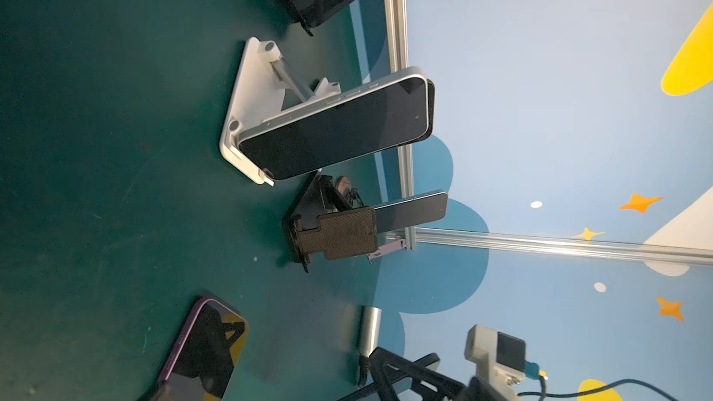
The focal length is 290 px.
Quick check: is the phone located at 350,125 more than 9.5 cm away from the fingertips on the gripper, as the crow flies?
Yes.

State whether the white folding stand located at 264,80 appears to the left or right of the gripper in the photo.
Left.

